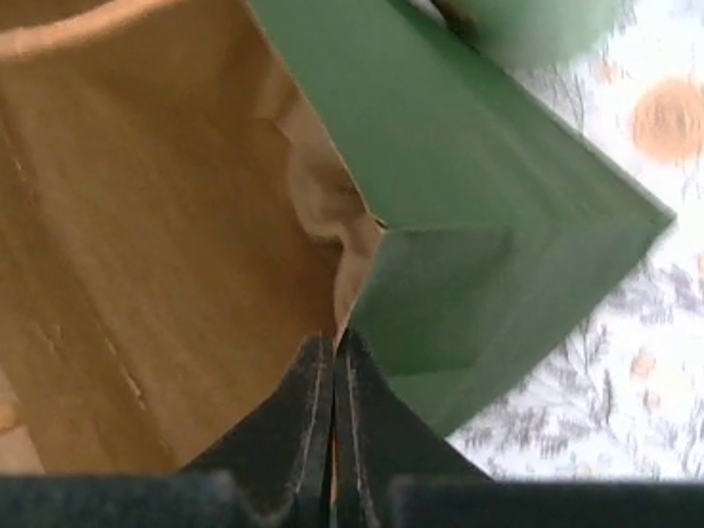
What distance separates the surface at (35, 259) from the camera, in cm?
around 24.2cm
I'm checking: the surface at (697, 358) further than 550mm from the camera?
no
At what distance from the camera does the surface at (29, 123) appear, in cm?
around 26.1cm
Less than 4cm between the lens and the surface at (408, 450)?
no
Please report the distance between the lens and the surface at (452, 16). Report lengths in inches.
around 13.7in
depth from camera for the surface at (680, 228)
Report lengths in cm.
around 39.4cm
